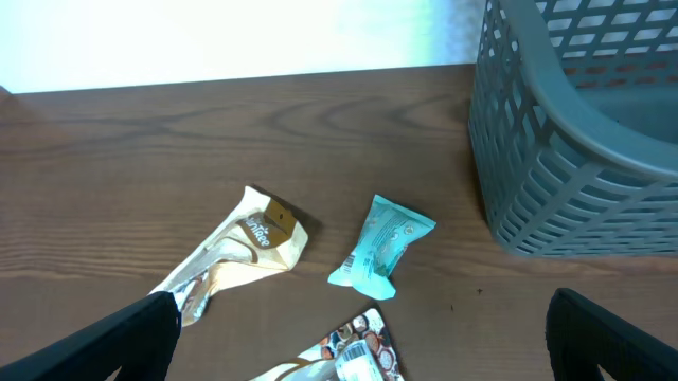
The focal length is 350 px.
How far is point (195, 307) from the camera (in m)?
0.388
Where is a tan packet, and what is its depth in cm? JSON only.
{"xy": [250, 250], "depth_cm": 38.9}
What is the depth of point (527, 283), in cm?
39.5
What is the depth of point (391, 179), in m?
0.477
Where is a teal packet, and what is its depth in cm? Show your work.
Pixel: (396, 227)
Opposite edges: (359, 290), (405, 208)
Apparent size = sqrt((405 - 359)^2 + (290 - 208)^2) = 94 px
True size: about 11.5 cm
Distance = focal length * true size / apparent size = 350 * 11.5 / 94 = 42.8 cm
